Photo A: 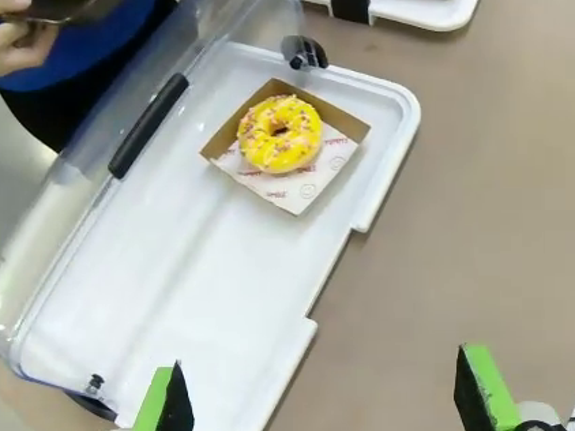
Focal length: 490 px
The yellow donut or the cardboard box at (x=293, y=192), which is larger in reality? the cardboard box
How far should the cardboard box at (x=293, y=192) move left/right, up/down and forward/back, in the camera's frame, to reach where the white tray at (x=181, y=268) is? 4.6 in to the left, then 3.1 in down, then 0.3 in back
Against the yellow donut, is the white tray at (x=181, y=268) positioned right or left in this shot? left
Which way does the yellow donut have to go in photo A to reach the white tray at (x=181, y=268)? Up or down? down
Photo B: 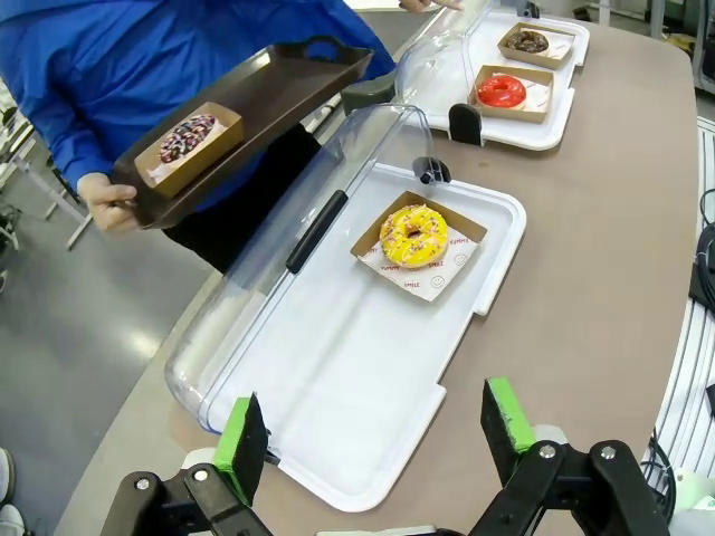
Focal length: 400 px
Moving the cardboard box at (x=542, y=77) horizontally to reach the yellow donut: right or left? left
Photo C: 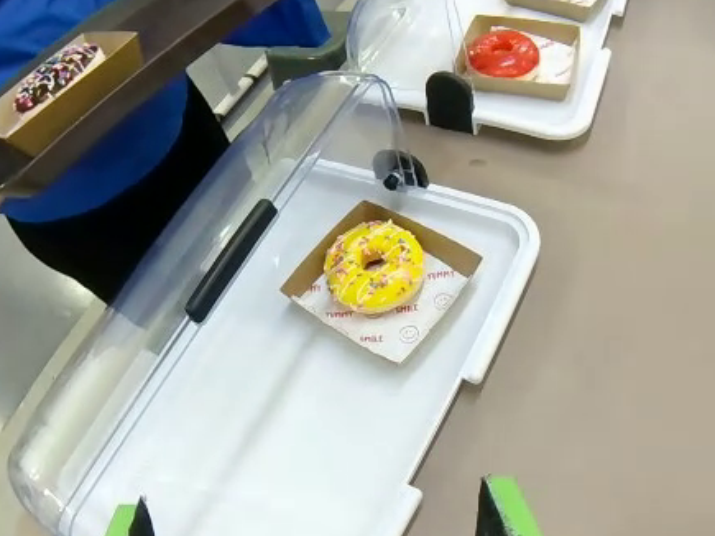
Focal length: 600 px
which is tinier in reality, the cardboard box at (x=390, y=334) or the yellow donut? the yellow donut
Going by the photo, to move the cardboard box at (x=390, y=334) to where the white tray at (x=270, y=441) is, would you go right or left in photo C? left
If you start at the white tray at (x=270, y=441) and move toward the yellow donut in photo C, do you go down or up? up
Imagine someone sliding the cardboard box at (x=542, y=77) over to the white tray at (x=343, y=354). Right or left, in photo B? left
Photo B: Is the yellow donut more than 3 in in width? yep
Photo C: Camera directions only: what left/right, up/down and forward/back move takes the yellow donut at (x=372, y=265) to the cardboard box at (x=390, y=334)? 0.5 in to the right, then 2.5 in down, then 1.2 in back
